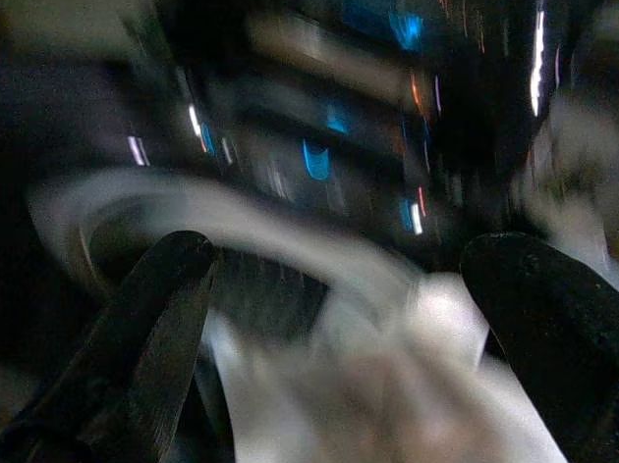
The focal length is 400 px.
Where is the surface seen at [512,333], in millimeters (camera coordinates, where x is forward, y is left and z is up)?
(83, -43, -21)

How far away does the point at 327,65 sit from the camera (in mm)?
445

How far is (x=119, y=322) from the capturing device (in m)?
0.064

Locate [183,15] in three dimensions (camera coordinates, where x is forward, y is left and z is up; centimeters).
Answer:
(44.3, 14.2, 24.3)

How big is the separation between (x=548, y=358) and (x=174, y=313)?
69 mm

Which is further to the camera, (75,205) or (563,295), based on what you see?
(75,205)

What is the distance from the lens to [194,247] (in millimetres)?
90

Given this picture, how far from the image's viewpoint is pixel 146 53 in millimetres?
470

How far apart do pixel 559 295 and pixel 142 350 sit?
6.9 cm

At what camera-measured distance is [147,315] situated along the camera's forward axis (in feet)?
0.217

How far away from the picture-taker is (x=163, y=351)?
0.222ft

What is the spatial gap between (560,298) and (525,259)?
0.53 inches

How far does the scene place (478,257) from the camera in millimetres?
96

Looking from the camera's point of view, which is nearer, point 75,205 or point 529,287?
point 529,287

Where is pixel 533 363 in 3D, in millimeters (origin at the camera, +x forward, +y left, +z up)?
(78, -44, -26)

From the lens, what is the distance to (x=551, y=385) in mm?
73

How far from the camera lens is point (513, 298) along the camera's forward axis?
0.081 meters

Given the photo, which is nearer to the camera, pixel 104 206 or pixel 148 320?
pixel 148 320

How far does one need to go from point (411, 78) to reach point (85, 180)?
0.363 meters
